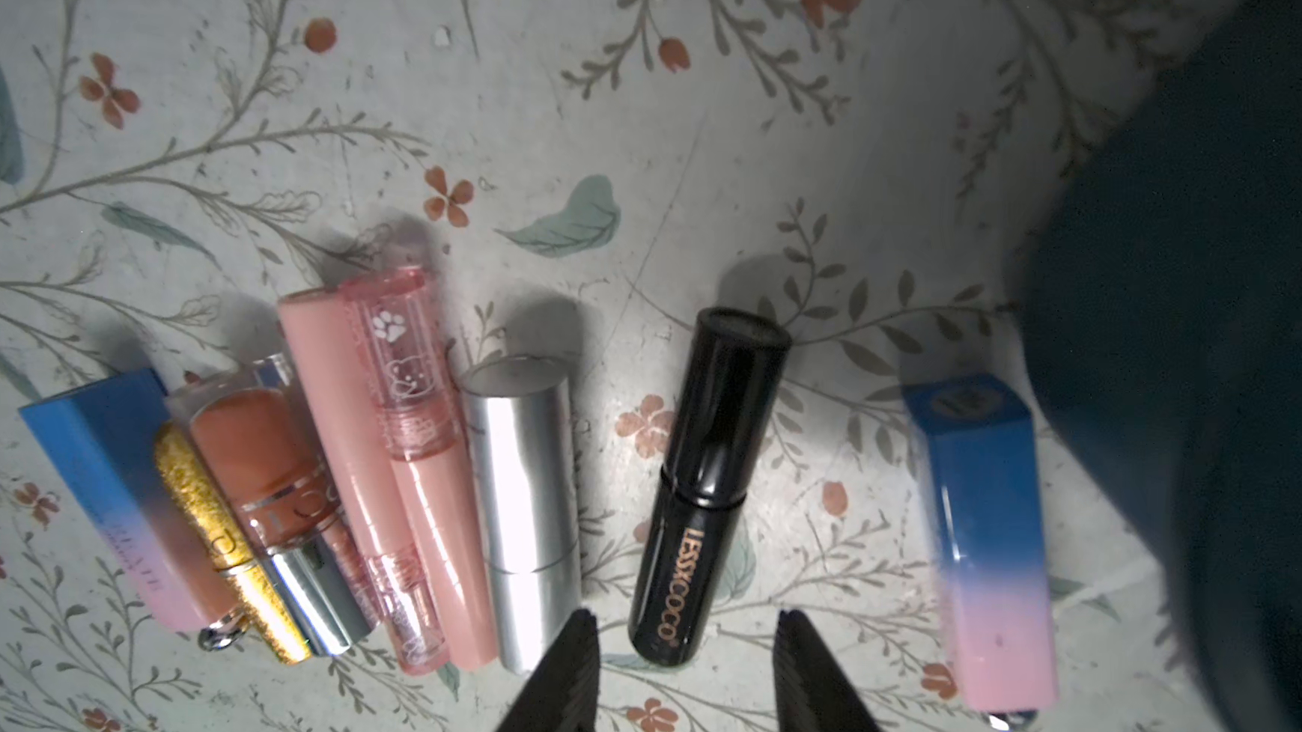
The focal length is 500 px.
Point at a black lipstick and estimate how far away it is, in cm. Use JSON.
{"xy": [742, 346], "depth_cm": 9.7}
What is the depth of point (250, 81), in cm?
11.0
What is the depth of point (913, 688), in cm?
14.0
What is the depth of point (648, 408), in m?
0.123
